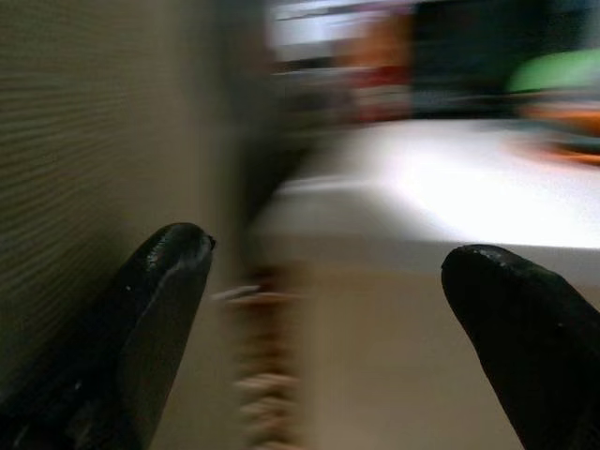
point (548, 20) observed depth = 918 mm
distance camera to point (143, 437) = 67 mm
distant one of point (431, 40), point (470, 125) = point (431, 40)
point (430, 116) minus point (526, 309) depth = 833 mm
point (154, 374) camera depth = 68 mm
